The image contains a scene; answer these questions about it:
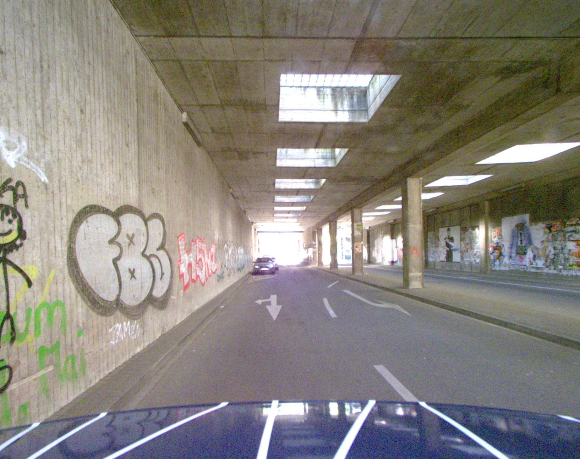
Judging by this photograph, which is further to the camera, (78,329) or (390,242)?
(390,242)

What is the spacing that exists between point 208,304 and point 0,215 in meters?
7.33

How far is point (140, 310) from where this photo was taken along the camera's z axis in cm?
433

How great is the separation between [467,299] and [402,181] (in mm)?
4707

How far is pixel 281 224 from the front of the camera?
3390 centimetres

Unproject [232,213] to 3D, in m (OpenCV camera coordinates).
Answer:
(-3.16, -0.81, 15.37)

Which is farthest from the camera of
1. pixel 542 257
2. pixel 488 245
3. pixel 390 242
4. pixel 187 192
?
pixel 390 242

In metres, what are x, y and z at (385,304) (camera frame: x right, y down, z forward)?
(2.96, 2.36, 8.93)

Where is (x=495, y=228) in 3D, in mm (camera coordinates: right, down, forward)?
(12244, 29, 17940)

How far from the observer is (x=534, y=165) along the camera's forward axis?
11950mm

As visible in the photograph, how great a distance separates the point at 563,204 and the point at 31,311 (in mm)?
18806

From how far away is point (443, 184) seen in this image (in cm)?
1560

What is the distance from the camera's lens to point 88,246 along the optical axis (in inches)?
126

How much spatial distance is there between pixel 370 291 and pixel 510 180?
934 cm

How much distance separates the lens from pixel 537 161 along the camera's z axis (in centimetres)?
1185

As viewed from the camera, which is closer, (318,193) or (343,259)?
(318,193)

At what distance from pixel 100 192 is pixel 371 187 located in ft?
42.1

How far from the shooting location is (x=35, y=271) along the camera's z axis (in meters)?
2.42

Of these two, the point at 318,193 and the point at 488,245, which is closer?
the point at 318,193

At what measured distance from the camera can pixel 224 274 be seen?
476 inches

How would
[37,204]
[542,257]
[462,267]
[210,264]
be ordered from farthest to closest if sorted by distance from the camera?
[462,267] > [542,257] > [210,264] > [37,204]

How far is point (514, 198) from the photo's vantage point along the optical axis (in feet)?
55.0

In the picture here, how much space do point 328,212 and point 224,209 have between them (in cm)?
1191
